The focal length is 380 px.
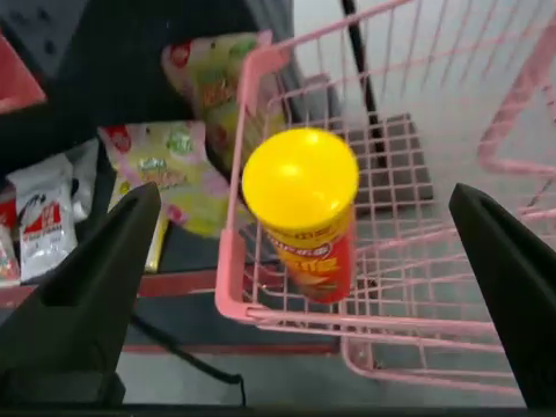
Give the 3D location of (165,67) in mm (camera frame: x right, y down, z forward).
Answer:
(-170, -211, 570)

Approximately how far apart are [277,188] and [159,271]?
0.458 meters

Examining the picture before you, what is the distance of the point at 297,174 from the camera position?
228 mm

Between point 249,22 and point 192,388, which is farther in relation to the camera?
point 192,388

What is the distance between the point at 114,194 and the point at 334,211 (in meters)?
0.593

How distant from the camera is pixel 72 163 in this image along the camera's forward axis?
0.746 metres

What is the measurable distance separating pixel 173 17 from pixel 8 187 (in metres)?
0.601

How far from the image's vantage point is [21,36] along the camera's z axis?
20.7 centimetres

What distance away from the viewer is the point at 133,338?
1063 millimetres

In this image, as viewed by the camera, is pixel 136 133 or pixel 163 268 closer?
pixel 136 133

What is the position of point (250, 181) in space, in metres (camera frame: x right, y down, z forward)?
(-0.017, -0.016, 0.232)

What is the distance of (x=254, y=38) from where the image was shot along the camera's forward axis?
20.43 inches

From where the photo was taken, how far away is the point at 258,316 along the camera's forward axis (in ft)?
0.974

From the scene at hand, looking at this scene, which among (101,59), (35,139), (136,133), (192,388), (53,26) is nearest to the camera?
(53,26)

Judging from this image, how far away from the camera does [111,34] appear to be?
569 millimetres

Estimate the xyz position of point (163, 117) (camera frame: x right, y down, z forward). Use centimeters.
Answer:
(-21.5, -17.0, 71.3)

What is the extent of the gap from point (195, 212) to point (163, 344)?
0.605 m

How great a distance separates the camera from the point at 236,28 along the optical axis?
543mm

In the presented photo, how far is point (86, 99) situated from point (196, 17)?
0.295m

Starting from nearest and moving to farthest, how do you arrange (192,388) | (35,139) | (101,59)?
(101,59)
(35,139)
(192,388)

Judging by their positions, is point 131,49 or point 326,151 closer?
point 326,151

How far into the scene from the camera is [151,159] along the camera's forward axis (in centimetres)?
50.2

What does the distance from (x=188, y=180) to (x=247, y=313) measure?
25.5 centimetres
